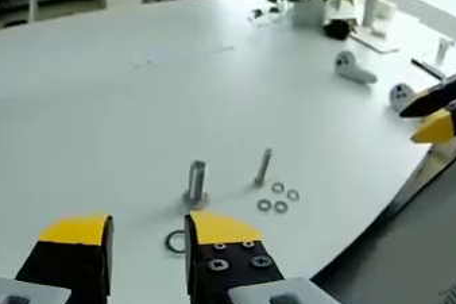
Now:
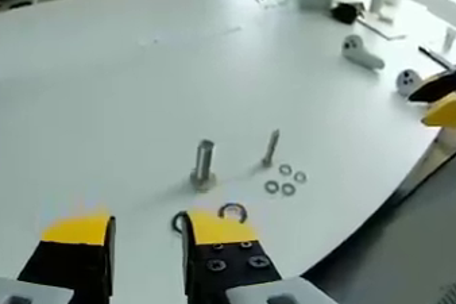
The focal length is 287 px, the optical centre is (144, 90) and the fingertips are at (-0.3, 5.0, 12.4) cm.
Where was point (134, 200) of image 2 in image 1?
[129, 215]
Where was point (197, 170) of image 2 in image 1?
[190, 191]
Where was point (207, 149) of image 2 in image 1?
[199, 169]
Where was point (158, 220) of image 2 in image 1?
[153, 238]
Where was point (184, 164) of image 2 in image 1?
[177, 184]
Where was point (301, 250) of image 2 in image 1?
[295, 265]
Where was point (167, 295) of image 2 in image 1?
out of view
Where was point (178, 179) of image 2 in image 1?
[171, 198]
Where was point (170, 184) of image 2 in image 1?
[164, 203]
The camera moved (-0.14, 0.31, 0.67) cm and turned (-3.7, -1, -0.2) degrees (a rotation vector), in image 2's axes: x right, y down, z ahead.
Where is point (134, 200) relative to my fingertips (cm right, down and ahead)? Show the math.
Same point in image 1: (129, 215)
Lens distortion: small
With the camera's turn undone = (129, 215) rotated by (3.7, 1, 0.2) degrees = (134, 193)
Shift in y = 193 − 200 = -7 px, too small to triangulate
Estimated depth ≈ 33.0 cm
Right of the camera ≈ -1.2 cm
Down from the camera ≈ 13.4 cm
Offset = (right, down, depth) − fingertips = (-1.2, 13.4, 33.0) − (-0.3, 5.0, 12.4) = (-0.9, 8.4, 20.6) cm
Between the fingers? no
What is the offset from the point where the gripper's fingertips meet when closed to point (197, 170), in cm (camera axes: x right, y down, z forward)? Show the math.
Same point in image 1: (190, 191)
Lens distortion: small
With the camera's turn undone = (190, 191) rotated by (3.7, 1, 0.2) degrees = (194, 171)
Shift in x = 194 − 197 = -3 px, too small to triangulate
Estimated depth ≈ 32.8 cm
Right of the camera ≈ 6.4 cm
Down from the camera ≈ 9.6 cm
Offset = (right, down, depth) − fingertips = (6.4, 9.6, 32.8) − (-0.3, 5.0, 12.4) = (6.7, 4.6, 20.4) cm
Between the fingers? no
